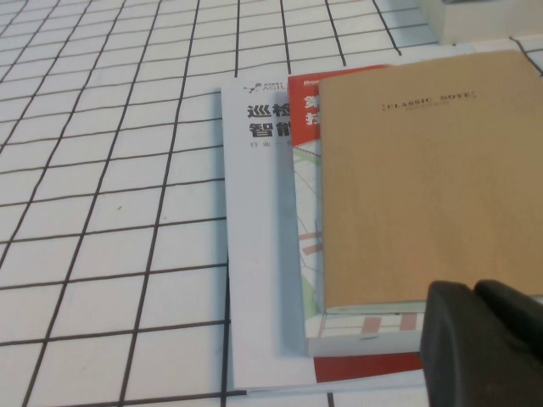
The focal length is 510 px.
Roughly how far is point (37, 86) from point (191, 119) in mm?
197

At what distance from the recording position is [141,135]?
439mm

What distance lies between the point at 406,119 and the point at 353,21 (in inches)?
9.10

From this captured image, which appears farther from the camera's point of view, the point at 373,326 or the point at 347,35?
the point at 347,35

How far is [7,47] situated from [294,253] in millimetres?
513

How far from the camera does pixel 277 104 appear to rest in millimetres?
424

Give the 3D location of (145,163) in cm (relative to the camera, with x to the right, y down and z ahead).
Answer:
(-10.1, -3.6, 40.9)

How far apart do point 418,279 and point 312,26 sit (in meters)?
0.368

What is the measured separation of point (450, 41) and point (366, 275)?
310 mm

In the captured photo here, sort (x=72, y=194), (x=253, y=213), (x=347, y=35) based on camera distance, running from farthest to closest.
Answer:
1. (x=347, y=35)
2. (x=72, y=194)
3. (x=253, y=213)

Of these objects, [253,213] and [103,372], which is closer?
[103,372]

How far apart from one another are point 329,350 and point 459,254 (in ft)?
0.264

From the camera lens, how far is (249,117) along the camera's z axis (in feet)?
1.358

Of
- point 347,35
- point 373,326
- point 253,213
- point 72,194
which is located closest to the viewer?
point 373,326

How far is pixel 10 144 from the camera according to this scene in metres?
0.458

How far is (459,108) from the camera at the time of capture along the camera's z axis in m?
0.349

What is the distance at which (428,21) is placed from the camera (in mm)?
516

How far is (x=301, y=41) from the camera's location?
52.3cm

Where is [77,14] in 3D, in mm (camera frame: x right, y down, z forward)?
(-252, -250, 669)

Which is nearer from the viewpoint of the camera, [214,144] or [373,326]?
[373,326]

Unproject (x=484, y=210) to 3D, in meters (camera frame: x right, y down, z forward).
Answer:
(0.112, 0.001, 0.278)

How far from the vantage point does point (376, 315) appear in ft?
0.820

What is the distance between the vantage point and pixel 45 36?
24.87 inches
